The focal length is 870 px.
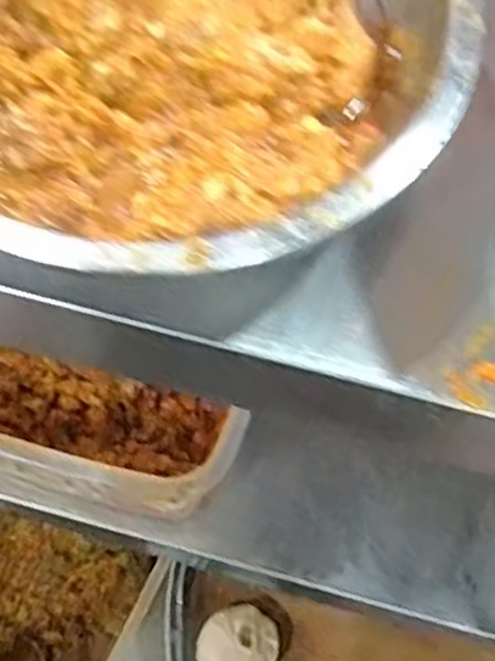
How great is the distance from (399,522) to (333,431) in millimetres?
61

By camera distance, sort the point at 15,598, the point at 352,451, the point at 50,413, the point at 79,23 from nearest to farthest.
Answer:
the point at 79,23 → the point at 50,413 → the point at 352,451 → the point at 15,598

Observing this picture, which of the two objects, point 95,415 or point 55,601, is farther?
point 55,601

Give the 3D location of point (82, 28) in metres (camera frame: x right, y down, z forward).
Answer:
(-0.045, -0.082, 0.234)

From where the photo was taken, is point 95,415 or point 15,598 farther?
point 15,598

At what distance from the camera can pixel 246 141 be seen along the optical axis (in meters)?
0.24

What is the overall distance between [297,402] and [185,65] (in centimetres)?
28.9

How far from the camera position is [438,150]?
21.3 centimetres

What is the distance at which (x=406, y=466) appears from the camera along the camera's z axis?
489 mm

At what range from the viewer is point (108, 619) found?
0.68 meters

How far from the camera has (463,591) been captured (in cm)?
47.3

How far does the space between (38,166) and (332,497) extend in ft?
1.00

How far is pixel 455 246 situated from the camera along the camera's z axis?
342 mm

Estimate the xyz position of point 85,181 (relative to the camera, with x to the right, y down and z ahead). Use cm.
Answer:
(-4.6, -4.2, 24.2)

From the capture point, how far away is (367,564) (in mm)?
479

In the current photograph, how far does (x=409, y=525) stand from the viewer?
1.586ft

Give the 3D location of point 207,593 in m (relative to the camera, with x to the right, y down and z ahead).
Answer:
(-0.032, 0.210, 0.688)

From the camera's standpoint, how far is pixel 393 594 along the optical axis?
0.47 metres

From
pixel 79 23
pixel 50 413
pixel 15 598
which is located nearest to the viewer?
pixel 79 23

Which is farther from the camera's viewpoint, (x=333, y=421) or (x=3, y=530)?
(x=3, y=530)

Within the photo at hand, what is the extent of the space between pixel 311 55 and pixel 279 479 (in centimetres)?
30.4

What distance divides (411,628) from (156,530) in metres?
0.30

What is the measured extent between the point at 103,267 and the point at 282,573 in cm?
32.5
